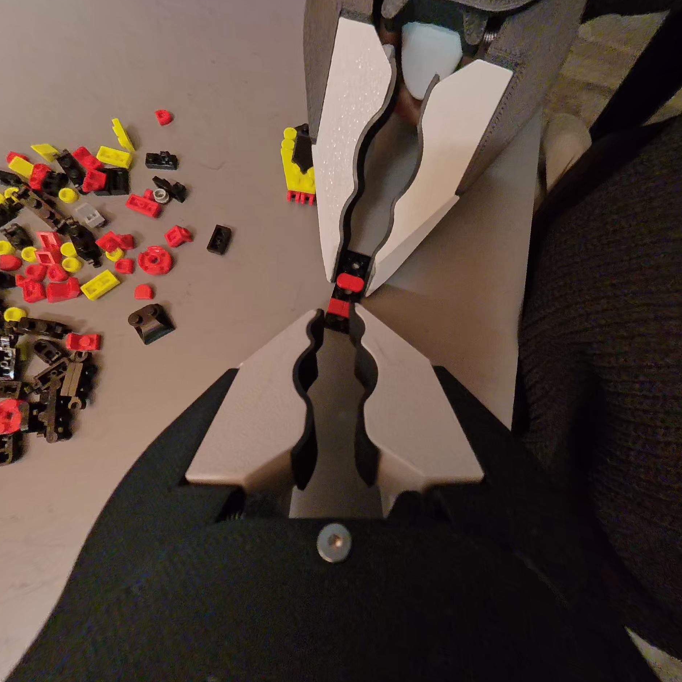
- distance from camera to pixel (53, 60)? Reply in plain English.
- Depth: 18.0 centimeters.
- What's the distance to pixel (653, 92) from the camera position? Reply in plain English.
- Around 27.9 centimeters.
- Between pixel (149, 602) and pixel (638, 397), which is nearer the lens? Reply in plain English.
- pixel (149, 602)
